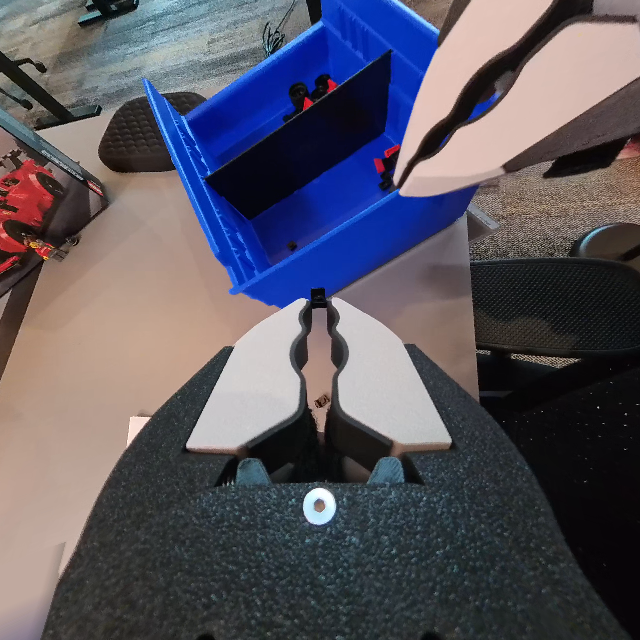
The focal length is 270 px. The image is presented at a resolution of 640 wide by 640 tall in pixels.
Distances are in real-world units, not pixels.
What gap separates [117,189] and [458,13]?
46.4cm

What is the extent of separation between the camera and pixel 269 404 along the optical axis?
0.242ft

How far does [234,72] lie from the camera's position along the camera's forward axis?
4.973 feet

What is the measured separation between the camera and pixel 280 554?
44mm

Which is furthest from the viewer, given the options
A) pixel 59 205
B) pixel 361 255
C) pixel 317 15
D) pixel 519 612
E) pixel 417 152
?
pixel 317 15

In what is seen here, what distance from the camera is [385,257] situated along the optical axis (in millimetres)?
240

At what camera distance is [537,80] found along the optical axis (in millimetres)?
92

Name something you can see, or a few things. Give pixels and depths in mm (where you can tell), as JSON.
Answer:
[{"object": "blue bin", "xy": [346, 270], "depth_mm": 221}, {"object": "black mesh chair", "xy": [554, 304]}]

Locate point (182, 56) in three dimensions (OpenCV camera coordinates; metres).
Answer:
(-0.862, -1.649, 1.683)

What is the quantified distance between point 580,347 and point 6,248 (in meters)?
0.665

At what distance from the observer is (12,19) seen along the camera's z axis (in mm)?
2507

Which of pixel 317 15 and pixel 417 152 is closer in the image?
pixel 417 152

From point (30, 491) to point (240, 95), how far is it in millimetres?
502

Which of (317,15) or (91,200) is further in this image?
(317,15)

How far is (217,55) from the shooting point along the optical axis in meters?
1.597

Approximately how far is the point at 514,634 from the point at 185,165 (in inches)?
11.60

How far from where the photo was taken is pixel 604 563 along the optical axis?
0.542ft

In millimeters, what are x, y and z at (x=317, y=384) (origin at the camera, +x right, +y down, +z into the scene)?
(-2, 59, 246)
